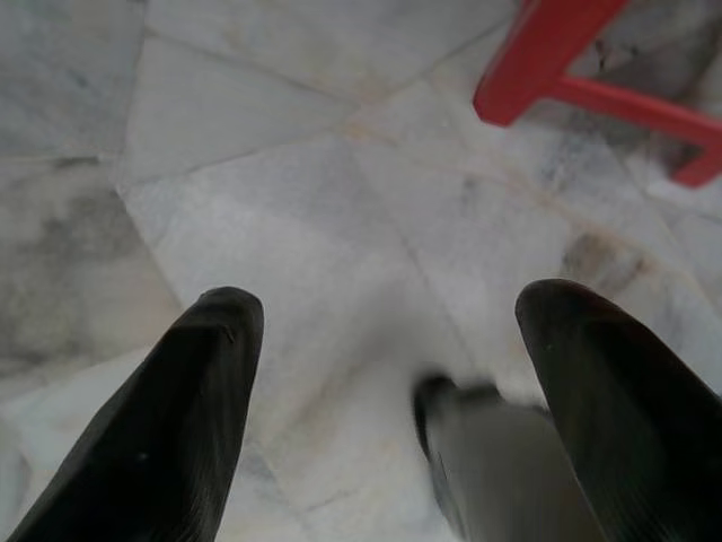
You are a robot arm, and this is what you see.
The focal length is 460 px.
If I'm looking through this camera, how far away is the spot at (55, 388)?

65.6 cm

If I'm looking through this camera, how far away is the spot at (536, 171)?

64.2 cm

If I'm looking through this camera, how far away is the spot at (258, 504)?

63.7 cm

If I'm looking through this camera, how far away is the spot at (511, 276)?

63.9 cm

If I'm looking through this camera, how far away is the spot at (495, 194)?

64.3 cm

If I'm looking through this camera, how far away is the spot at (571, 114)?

64.3 cm

